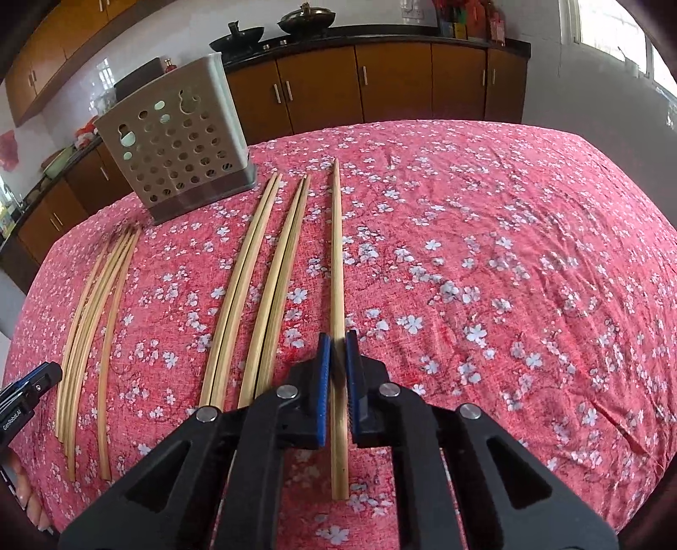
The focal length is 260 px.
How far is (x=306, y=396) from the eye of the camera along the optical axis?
80 mm

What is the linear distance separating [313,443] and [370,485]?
5.1 centimetres

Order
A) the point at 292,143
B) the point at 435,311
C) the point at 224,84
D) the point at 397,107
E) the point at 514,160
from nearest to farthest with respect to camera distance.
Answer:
the point at 435,311, the point at 224,84, the point at 514,160, the point at 292,143, the point at 397,107

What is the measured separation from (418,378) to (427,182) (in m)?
0.17

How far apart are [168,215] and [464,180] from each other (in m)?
0.31

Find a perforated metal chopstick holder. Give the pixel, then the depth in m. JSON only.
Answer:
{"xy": [177, 140], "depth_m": 0.181}

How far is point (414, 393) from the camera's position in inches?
2.99

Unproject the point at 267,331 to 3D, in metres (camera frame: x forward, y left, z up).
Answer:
(0.138, 0.039, -0.031)

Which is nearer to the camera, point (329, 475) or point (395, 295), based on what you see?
point (329, 475)

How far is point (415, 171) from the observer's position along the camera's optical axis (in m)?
0.23

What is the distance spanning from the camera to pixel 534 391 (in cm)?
9.5

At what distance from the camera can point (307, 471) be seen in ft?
0.30

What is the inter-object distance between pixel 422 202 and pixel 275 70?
121.4cm

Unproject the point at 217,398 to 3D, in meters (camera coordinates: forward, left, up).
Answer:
(0.114, 0.063, -0.064)

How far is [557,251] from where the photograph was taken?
0.14m

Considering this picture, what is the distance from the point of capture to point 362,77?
1.02 metres

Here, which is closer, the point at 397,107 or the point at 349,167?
the point at 349,167

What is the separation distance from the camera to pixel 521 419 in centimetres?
8.9
